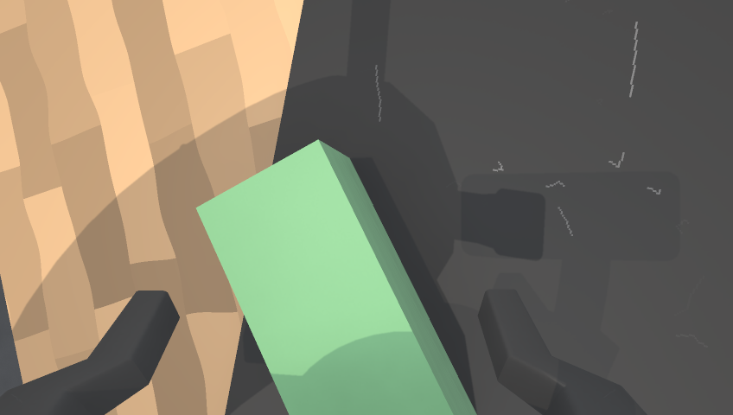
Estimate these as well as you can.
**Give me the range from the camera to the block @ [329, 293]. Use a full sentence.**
The estimated depth of the block @ [329, 293] from the camera is 11.3 centimeters.

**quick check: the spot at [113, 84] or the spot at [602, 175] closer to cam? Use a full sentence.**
Weighing the spot at [113, 84] against the spot at [602, 175] for camera distance, the nearer is the spot at [602, 175].

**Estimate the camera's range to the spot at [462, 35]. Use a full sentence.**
The distance between the camera and the spot at [462, 35] comes out to 14.7 centimeters.

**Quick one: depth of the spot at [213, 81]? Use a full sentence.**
The photo places the spot at [213, 81] at a depth of 16.9 centimeters.

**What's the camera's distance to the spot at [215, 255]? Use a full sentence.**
The distance between the camera and the spot at [215, 255] comes out to 16.8 centimeters.

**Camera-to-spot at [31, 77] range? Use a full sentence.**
Seen from the camera, the spot at [31, 77] lies at a depth of 18.7 centimeters.

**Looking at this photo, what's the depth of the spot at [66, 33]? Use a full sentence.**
Relative to the camera, the spot at [66, 33] sits at a depth of 18.3 centimeters.

